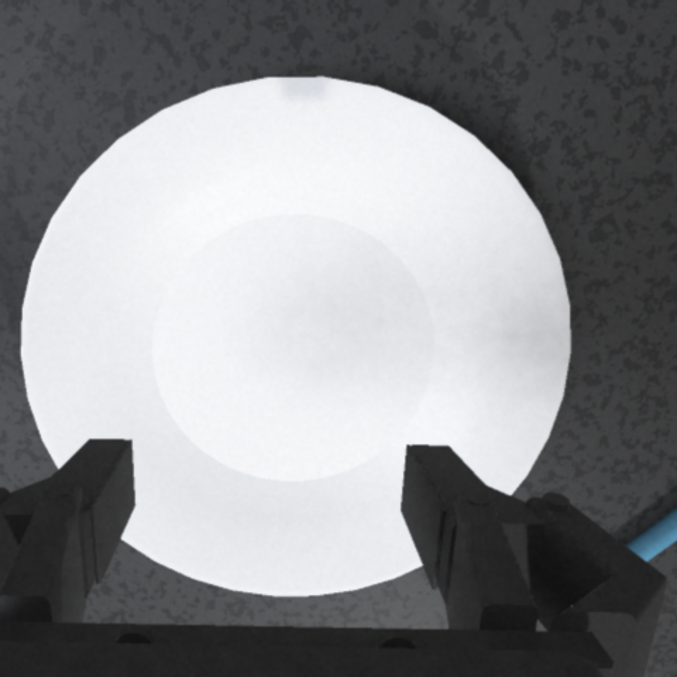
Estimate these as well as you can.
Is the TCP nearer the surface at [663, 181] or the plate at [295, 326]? plate at [295, 326]
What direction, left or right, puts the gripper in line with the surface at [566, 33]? right
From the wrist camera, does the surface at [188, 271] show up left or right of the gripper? left
